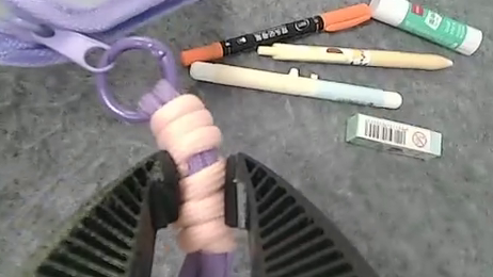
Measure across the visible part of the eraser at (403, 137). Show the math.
Physical size ≈ 6.1 cm
Endpoints: (346, 125), (441, 145)
Apparent size = √((441 - 346)² + (145 - 125)²) = 97 px
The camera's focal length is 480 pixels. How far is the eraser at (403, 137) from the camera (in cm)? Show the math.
Depth = focal length × physical size / apparent size = 480 × 6.1 / 97 = 30.2 cm
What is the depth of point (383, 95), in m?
0.32
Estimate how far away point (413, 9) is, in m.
0.34
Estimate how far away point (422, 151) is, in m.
0.31
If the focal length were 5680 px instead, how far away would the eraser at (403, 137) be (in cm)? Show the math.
Depth = focal length × physical size / apparent size = 5680 × 6.1 / 97 = 357.2 cm
